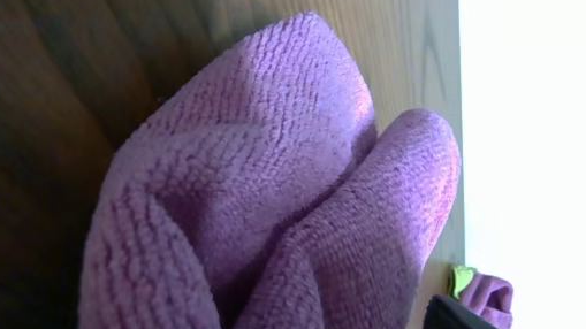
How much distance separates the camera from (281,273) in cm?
7.6

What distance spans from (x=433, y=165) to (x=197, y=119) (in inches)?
2.69

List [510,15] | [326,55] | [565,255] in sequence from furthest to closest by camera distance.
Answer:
[565,255]
[510,15]
[326,55]

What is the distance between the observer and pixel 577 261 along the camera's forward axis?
56.7 cm

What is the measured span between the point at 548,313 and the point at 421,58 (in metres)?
0.685

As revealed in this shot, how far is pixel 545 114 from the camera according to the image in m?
0.424

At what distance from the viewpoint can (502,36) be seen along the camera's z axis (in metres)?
0.380

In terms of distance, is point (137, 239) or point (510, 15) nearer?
point (137, 239)

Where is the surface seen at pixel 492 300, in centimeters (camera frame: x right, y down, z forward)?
(27.1, 18.6, 50.3)

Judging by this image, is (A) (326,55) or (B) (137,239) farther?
(A) (326,55)

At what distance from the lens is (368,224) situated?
0.086m

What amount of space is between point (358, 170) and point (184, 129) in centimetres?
4.8

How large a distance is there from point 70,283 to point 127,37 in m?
0.055

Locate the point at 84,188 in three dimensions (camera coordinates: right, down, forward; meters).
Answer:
(-0.044, 0.005, 0.078)

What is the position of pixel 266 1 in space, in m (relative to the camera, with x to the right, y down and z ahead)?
(-0.008, -0.051, 0.119)

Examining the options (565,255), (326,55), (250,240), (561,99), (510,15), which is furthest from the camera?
(565,255)

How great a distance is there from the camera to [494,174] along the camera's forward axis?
0.508m

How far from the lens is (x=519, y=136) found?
0.453m

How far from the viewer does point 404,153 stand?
0.105m

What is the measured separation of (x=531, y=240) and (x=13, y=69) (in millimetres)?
670

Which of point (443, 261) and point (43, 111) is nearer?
point (43, 111)

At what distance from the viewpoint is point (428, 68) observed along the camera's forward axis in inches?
11.00

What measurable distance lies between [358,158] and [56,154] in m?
0.074
